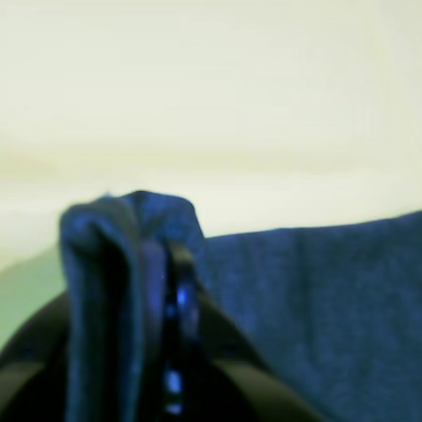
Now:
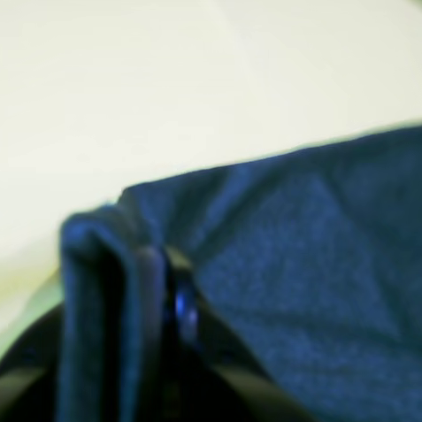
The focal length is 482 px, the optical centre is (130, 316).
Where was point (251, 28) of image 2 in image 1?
out of view
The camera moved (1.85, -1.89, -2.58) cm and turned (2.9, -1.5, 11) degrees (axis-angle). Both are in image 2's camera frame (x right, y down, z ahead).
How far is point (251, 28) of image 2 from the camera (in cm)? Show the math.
Match in image 1: out of view, so can't triangulate
Depth by eye ≈ 24.0 cm
